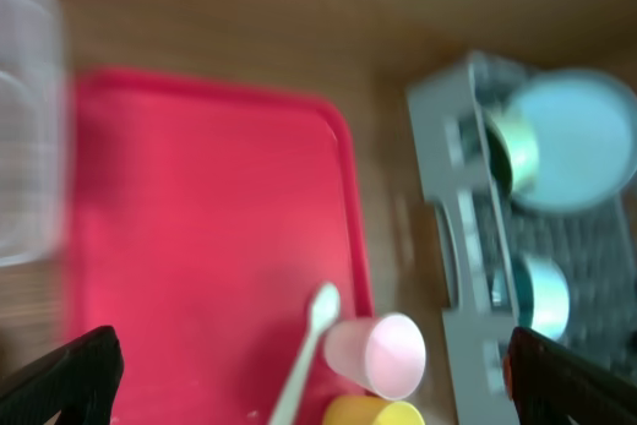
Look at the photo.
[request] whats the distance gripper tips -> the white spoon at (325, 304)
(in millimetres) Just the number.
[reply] 335
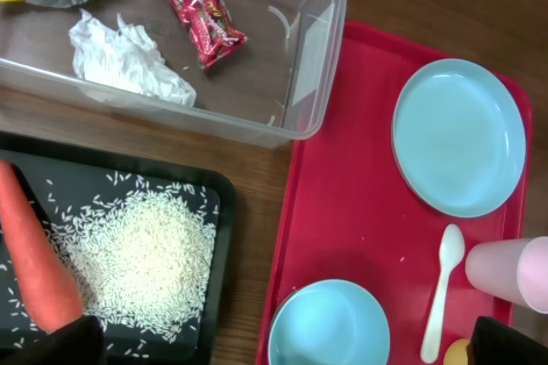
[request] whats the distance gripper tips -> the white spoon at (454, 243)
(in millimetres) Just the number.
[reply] 391
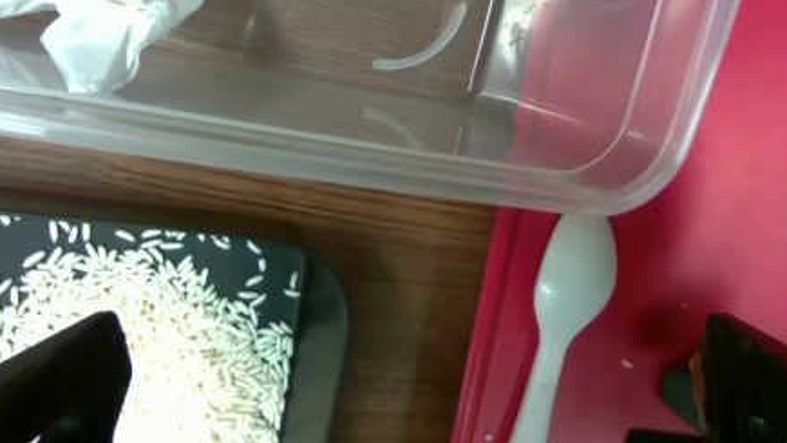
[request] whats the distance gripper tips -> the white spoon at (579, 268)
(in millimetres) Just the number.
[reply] 141
